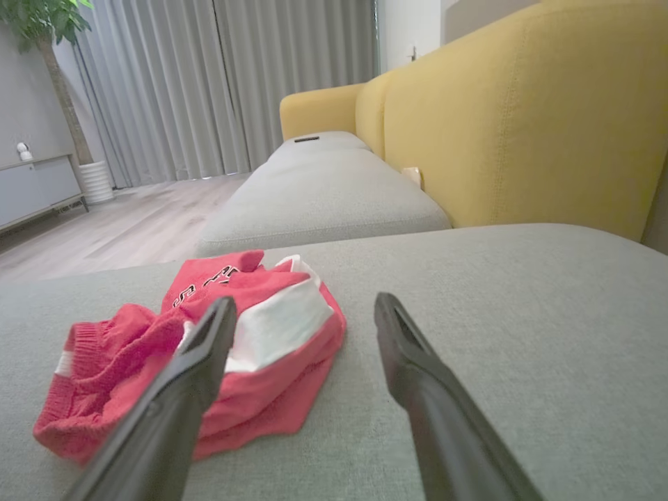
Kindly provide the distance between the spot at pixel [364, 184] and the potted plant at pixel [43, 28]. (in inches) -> 137.0
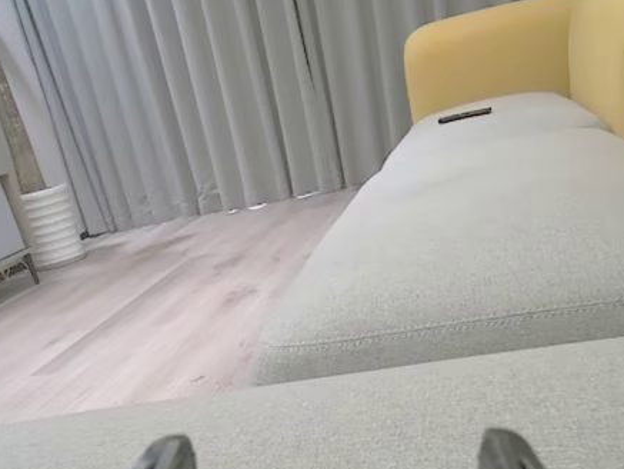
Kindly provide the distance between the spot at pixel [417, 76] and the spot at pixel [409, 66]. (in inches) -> 2.9
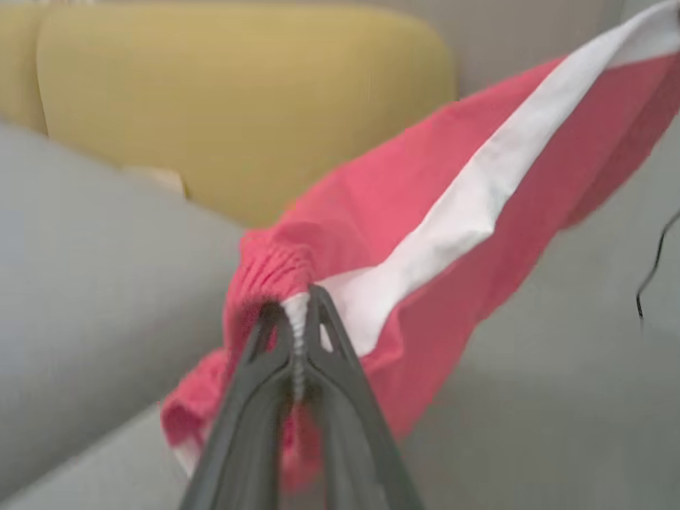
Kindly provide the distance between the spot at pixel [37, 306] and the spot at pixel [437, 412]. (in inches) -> 15.7
